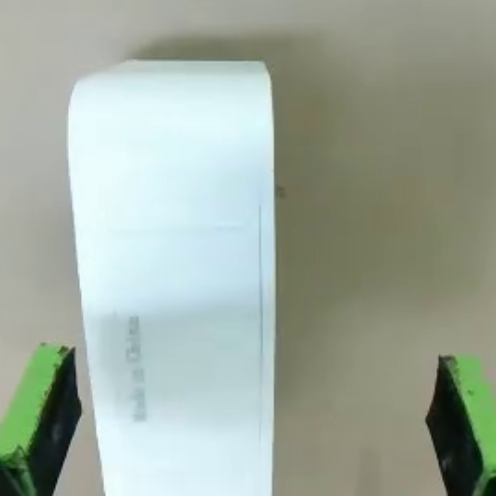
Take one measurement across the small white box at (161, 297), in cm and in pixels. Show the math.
Actual size: about 4.5 cm
Endpoints: (82, 297), (274, 297)
Apparent size = 274 - 82 = 192 px
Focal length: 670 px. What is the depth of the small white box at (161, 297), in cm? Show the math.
Depth = focal length * actual size / apparent size = 670 * 4.5 / 192 = 15.7 cm
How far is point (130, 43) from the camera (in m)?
0.211
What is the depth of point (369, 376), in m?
0.234
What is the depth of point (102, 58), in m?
0.213
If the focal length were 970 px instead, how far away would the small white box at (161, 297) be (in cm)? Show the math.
Depth = focal length * actual size / apparent size = 970 * 4.5 / 192 = 22.7 cm
